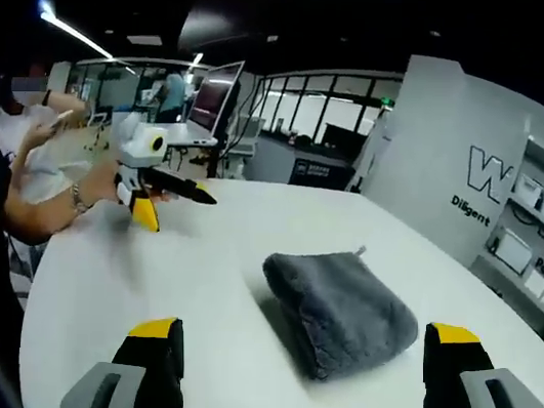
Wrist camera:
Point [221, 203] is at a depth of 55.2 cm.
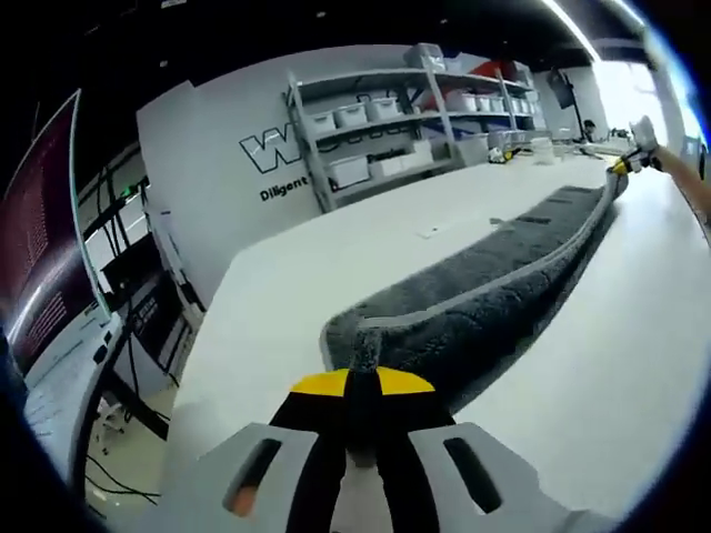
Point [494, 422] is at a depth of 11.0 cm.
